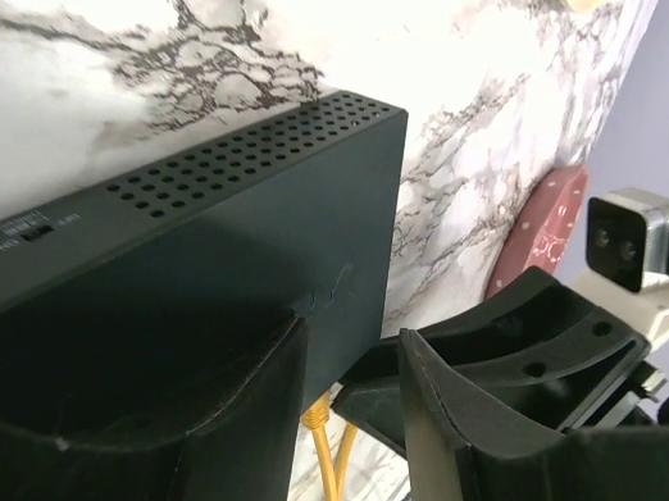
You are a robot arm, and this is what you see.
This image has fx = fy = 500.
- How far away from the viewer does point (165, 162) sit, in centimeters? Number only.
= 11.7
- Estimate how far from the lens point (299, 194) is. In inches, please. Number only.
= 5.0
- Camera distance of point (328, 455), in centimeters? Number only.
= 22.7
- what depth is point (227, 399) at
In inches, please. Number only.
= 3.5
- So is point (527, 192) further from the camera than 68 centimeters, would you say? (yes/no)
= No
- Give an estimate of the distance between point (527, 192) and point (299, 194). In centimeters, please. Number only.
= 33.9
